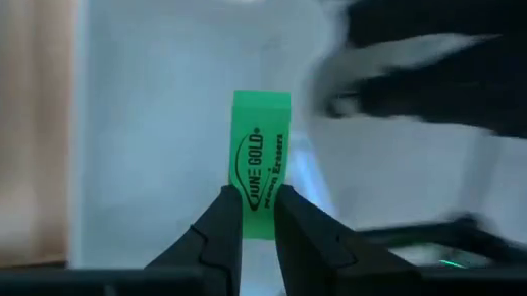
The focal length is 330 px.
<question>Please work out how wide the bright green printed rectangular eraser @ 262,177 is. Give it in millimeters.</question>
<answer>roughly 17 mm</answer>
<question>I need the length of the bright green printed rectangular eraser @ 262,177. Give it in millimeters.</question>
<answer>roughly 46 mm</answer>
